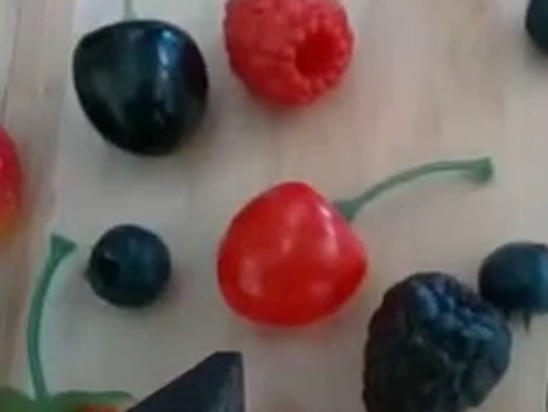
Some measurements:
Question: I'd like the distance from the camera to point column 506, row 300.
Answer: 13.0 cm, roughly.

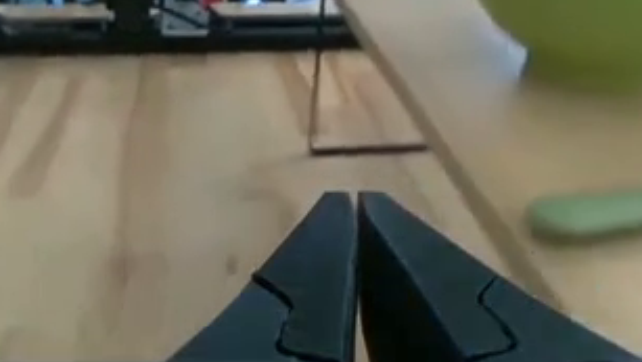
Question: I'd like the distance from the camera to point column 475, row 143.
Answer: 26.4 cm, roughly.

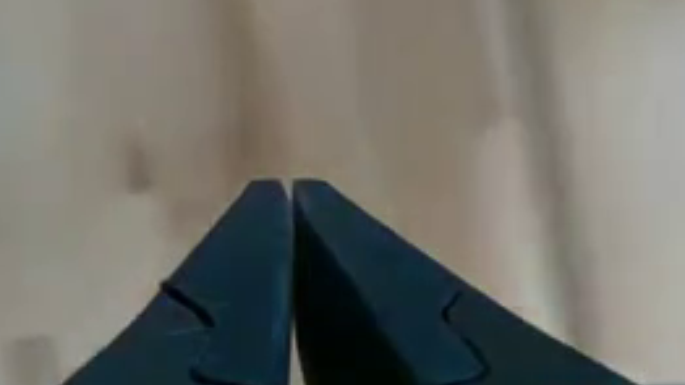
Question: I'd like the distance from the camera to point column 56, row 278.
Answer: 30.5 cm, roughly.

